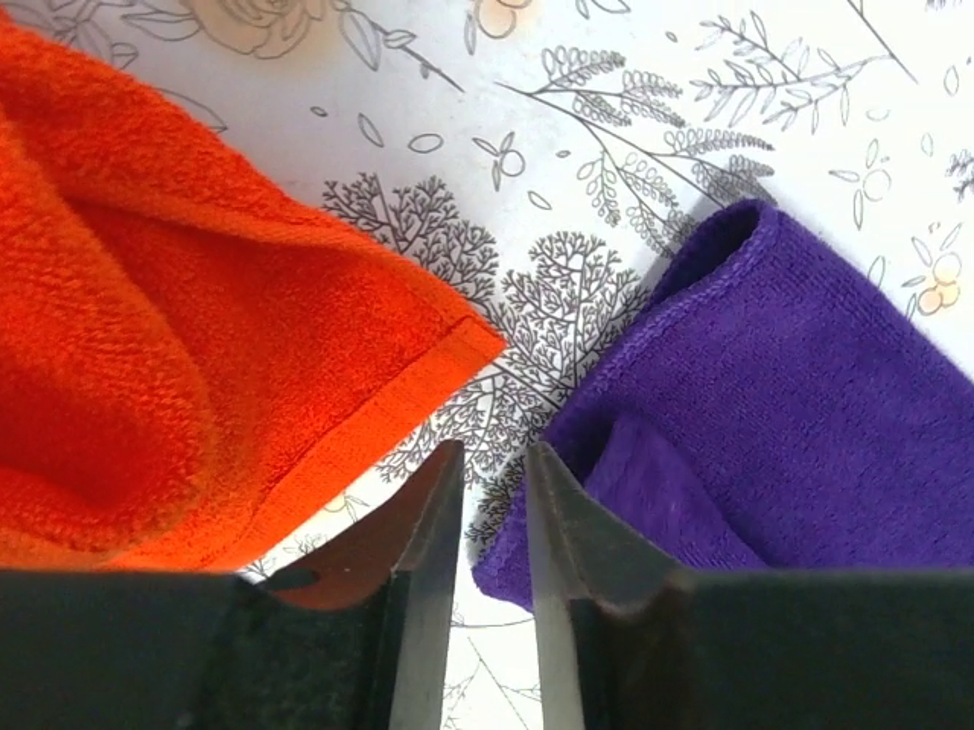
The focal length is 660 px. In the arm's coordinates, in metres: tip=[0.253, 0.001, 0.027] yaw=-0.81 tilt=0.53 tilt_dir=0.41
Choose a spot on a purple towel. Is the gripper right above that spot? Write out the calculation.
Purple towel: at (773, 429)
Spot straight below the gripper: (477, 414)
Offset right in the image ≈ 0.082 m
Offset up in the image ≈ -0.009 m
Image right, in the arm's axes = (cos(yaw), sin(yaw)) = (cos(-0.81), sin(-0.81)) = (0.689, -0.724)
Image up, in the arm's axes = (-sin(yaw), cos(yaw)) = (0.724, 0.689)
Move = offset right * image right + offset up * image up = 0.082 * (0.689, -0.724) + (-0.009) * (0.724, 0.689) = (0.050, -0.066) m
Target = tip + move = (0.253, 0.001) + (0.050, -0.066) = (0.303, -0.065) m
Distance to move = sqrt(0.050^2 + (-0.066)^2) = 0.083 m
Lined up (within 0.02 m)? 0.083 >= 0.02, so no
